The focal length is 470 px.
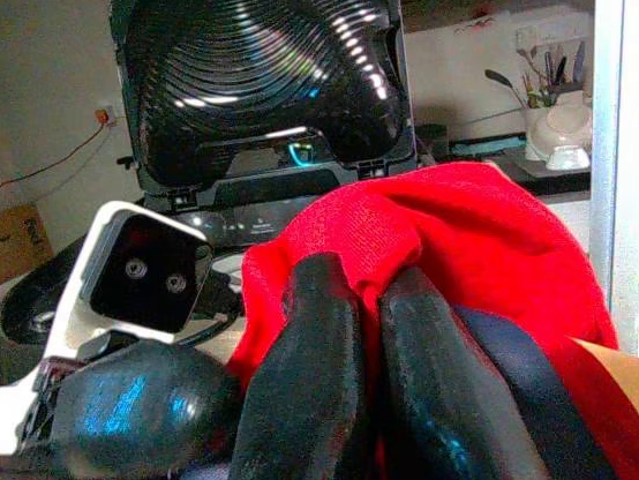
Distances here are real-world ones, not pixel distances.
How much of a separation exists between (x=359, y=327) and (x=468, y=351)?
0.016 meters

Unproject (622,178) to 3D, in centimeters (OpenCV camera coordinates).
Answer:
(18.7, -3.8, 28.3)

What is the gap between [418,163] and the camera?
718 millimetres

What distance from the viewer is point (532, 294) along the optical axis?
4.35 inches

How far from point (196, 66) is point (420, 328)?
0.734 meters

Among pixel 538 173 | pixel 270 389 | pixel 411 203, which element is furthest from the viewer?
pixel 538 173

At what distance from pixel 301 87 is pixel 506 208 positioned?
629 mm

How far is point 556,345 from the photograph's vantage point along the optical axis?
99mm

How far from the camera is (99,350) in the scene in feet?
0.538

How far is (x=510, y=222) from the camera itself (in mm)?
107

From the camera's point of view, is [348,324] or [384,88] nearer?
[348,324]

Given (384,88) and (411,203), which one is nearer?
(411,203)

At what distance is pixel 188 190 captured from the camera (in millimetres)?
798

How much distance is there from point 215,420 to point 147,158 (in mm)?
778

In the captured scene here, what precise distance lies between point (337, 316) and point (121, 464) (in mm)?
60

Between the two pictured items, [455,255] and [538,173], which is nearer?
[455,255]

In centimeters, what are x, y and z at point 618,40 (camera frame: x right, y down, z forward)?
(17.7, -11.8, 27.1)

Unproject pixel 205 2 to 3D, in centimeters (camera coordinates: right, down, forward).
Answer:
(-17.1, -35.7, 69.0)

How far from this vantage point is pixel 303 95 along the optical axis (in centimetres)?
69.5

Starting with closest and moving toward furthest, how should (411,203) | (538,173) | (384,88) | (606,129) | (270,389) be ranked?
(270,389) → (411,203) → (606,129) → (384,88) → (538,173)

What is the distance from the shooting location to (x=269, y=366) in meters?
0.065

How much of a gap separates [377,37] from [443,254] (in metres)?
0.634

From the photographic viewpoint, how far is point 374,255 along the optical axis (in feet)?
0.271
